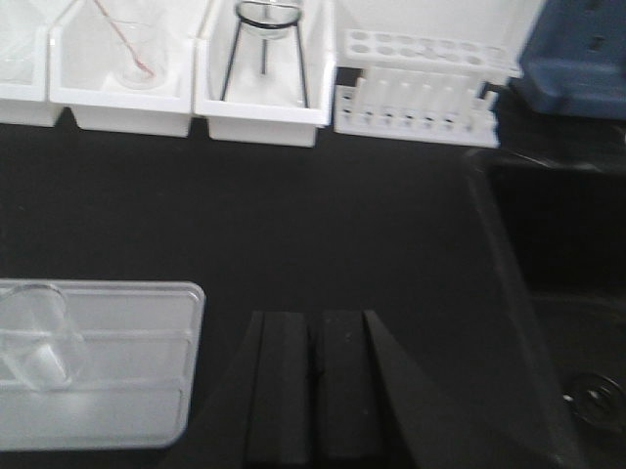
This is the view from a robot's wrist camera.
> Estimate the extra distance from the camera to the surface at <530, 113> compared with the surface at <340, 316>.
23.6 inches
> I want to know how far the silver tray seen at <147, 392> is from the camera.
14.9 inches
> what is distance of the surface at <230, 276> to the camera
18.4 inches
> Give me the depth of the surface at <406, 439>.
2.8 inches
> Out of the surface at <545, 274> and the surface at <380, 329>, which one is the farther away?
the surface at <545, 274>
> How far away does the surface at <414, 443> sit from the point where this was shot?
2.8 inches
